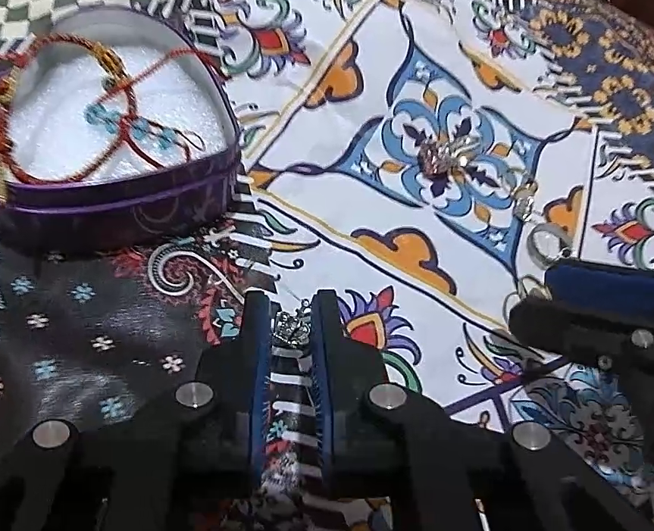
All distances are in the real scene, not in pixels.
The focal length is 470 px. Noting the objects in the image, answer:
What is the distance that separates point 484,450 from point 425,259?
0.105 metres

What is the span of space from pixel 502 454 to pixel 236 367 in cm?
5.4

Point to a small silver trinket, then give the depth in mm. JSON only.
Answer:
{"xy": [292, 327], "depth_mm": 148}

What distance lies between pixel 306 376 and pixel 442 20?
19.5cm

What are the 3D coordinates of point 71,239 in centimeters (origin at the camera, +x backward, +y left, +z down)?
(-13.4, 8.2, -0.6)

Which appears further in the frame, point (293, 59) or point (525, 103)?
point (525, 103)

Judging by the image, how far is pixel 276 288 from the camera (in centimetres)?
15.4

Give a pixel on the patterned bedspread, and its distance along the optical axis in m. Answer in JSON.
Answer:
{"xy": [443, 276], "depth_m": 0.170}

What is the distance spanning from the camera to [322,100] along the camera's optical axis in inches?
7.76

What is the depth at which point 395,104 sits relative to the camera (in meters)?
0.202

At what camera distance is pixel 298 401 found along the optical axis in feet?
0.445

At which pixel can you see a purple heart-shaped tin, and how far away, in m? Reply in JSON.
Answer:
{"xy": [139, 208], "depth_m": 0.134}

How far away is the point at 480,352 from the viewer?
15.9cm

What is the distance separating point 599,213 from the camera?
196 mm

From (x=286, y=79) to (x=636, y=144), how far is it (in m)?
0.192

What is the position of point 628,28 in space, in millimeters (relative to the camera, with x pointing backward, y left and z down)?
(-253, -224, -158)

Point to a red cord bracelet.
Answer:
(111,124)

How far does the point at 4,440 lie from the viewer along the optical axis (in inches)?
4.06

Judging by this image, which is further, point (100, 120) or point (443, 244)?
point (443, 244)

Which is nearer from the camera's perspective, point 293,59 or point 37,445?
point 37,445

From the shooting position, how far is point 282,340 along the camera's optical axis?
14.6 cm
